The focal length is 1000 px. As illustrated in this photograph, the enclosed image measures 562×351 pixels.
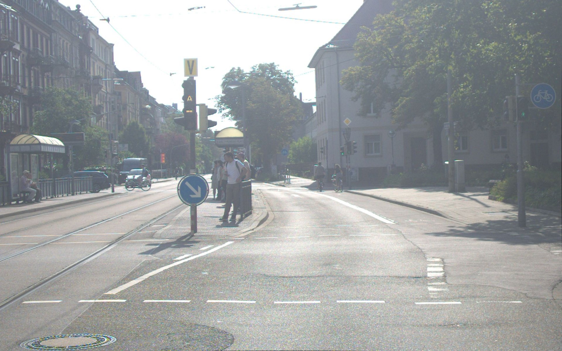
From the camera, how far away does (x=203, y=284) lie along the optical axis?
12531 mm

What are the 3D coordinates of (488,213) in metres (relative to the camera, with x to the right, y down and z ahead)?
(6.00, 1.17, 28.69)

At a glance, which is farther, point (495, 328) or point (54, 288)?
point (54, 288)

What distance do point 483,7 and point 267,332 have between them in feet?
69.7

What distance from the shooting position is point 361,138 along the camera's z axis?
3010 inches

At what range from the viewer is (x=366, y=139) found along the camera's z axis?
76.4 m

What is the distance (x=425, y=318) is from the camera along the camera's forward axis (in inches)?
388

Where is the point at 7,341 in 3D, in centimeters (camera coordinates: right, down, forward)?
(-233, 144, 859)

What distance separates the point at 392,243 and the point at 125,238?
5.76m

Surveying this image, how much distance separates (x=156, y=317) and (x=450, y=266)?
6.12 metres

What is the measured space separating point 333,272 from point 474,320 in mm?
4187

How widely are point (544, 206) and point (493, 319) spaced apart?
19.4m

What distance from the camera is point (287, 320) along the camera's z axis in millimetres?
9647

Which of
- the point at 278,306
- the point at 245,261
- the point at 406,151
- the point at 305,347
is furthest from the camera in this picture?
the point at 406,151

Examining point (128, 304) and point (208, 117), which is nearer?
point (128, 304)

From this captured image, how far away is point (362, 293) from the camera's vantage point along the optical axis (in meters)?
11.6

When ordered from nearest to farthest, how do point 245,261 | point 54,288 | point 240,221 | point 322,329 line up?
1. point 322,329
2. point 54,288
3. point 245,261
4. point 240,221

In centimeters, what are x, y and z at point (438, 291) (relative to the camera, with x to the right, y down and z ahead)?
(187, 140, 1180)

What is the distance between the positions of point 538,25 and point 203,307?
752 inches

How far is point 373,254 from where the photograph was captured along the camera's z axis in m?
16.4

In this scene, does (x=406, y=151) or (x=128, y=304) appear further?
(x=406, y=151)

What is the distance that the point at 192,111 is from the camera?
21472 millimetres

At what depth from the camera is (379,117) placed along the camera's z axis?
249 feet
